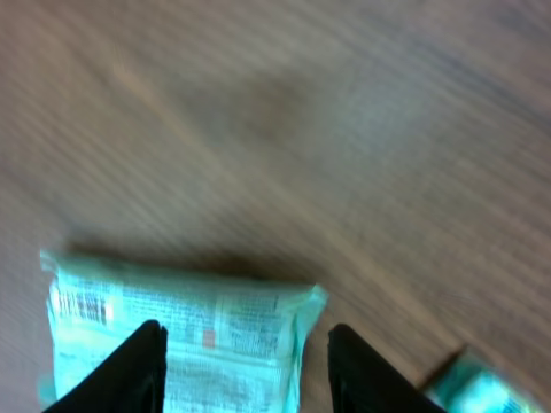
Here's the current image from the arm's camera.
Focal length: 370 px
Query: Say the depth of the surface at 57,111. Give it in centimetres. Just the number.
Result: 16.8
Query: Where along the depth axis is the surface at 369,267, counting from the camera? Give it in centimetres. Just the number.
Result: 18.1
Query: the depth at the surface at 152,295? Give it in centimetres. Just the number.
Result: 15.4
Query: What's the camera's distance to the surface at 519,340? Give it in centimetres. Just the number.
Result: 18.8
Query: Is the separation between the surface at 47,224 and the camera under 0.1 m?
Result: No
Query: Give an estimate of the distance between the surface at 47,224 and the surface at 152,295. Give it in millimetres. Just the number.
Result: 71
